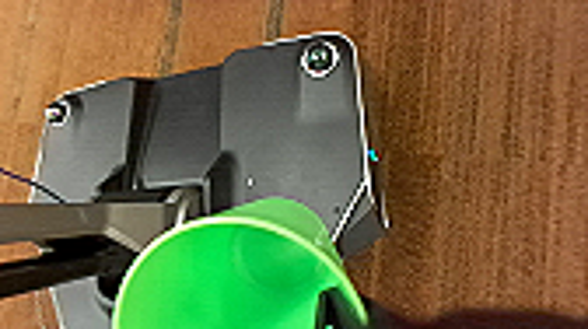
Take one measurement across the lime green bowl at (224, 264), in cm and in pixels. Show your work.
Physical size ≈ 8.8 cm
Edge pixels: (134, 264), (341, 264)
Size in the image = 341 - 134 = 207 px
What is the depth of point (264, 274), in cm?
18.6
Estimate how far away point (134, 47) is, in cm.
95.2
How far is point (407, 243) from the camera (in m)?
0.670
